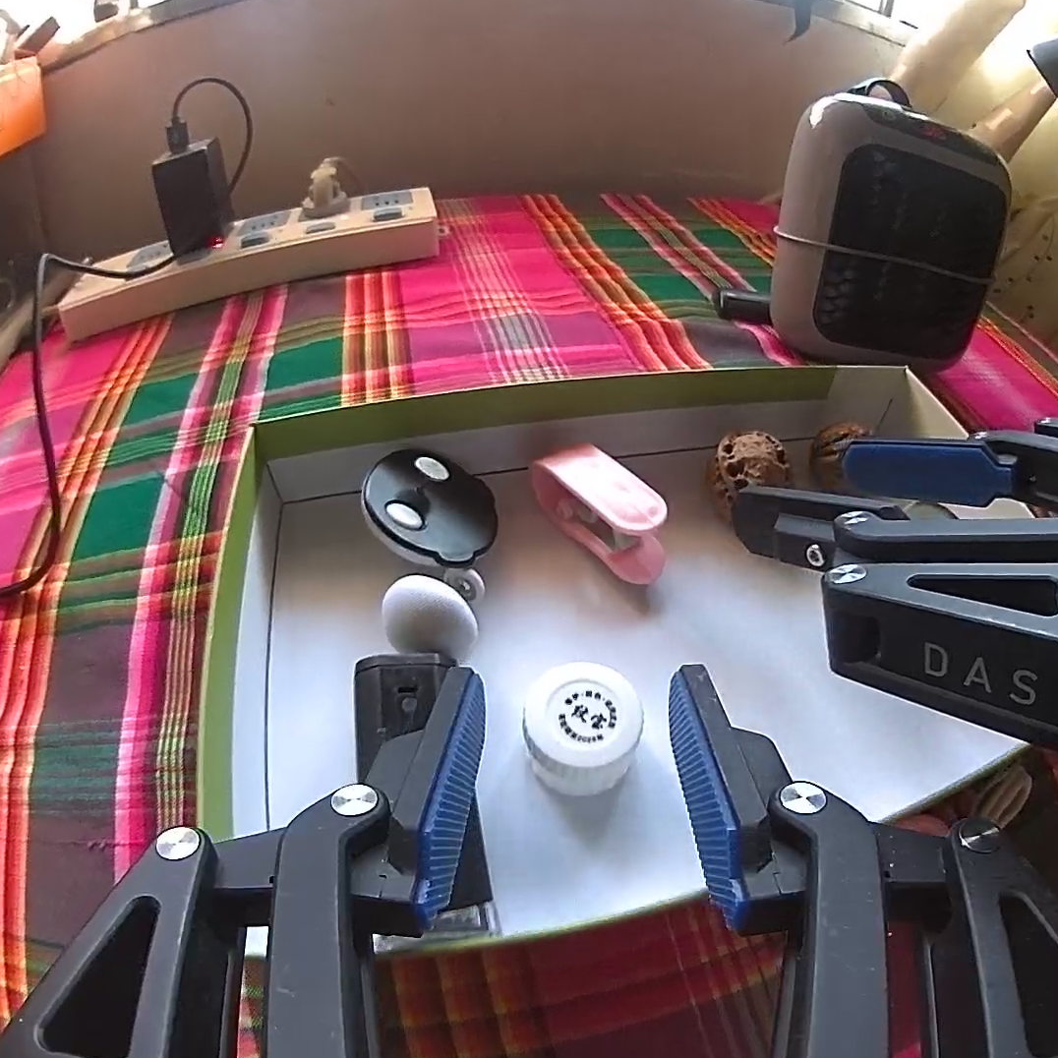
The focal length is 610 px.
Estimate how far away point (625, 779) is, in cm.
13.5
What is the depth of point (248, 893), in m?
0.062
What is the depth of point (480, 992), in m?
0.100
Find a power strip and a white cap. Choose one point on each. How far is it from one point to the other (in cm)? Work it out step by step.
Power strip: at (270, 248), depth ≈ 28.6 cm
White cap: at (582, 710), depth ≈ 12.7 cm
Difference in the image plane ≈ 26.3 cm
Depth difference = 28.6 - 12.7 = 15.9 cm
Distance = √(difference in the image plane² + depth difference²) = √(26.3² + 15.9²) = 30.7 cm
